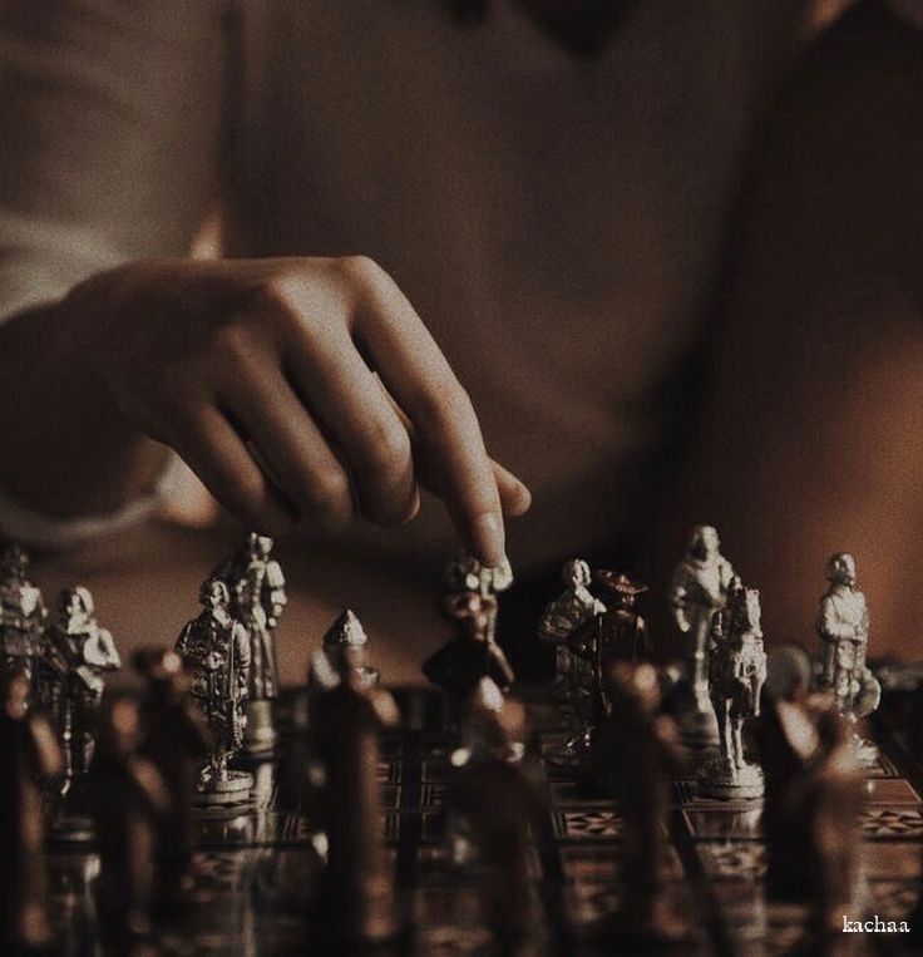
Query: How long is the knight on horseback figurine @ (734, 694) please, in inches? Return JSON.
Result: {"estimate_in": 2.2}
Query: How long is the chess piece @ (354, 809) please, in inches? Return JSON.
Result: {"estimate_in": 2.5}
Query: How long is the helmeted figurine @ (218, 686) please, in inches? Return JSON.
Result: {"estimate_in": 2.3}
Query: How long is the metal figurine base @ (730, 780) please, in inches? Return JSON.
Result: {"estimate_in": 0.6}
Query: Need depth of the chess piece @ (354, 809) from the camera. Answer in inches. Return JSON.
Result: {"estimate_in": 21.7}
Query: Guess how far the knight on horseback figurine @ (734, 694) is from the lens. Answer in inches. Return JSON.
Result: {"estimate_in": 25.3}
